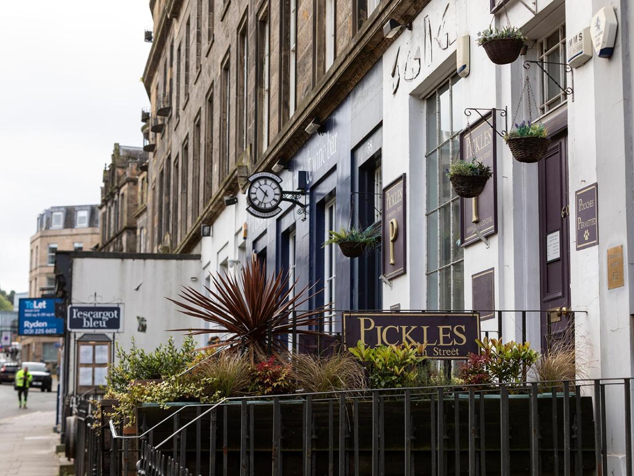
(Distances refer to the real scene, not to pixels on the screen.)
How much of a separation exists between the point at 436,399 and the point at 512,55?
10.2 feet

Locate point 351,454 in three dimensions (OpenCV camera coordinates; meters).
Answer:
(0.26, 1.63, 7.76)

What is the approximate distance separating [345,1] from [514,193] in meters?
6.85

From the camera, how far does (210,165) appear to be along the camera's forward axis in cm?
2774

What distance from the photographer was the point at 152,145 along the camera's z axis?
40.4m

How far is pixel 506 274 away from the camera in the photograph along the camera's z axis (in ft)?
30.6

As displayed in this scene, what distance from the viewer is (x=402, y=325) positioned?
8.67 m

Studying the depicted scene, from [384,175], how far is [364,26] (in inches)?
80.3

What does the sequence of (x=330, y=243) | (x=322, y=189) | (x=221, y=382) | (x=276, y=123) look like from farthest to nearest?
(x=276, y=123) > (x=322, y=189) > (x=330, y=243) > (x=221, y=382)

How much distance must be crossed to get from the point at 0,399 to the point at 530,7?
43663 mm

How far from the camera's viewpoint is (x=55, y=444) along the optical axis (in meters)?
24.4

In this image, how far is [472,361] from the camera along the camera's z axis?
26.7ft

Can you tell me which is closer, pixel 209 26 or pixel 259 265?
pixel 259 265

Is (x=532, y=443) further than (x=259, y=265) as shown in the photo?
No

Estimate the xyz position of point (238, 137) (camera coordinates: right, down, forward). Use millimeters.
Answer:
(-1808, -2298, 23670)

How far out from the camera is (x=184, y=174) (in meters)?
32.3

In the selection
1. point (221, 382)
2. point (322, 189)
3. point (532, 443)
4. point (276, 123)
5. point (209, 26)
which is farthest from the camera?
point (209, 26)

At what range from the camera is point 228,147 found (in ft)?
82.3

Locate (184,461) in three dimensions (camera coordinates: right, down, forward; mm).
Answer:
(-968, 1637, 7553)

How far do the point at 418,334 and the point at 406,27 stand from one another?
488 cm

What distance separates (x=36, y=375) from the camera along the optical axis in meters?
55.0

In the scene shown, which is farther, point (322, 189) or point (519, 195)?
point (322, 189)

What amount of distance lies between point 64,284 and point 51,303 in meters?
3.74
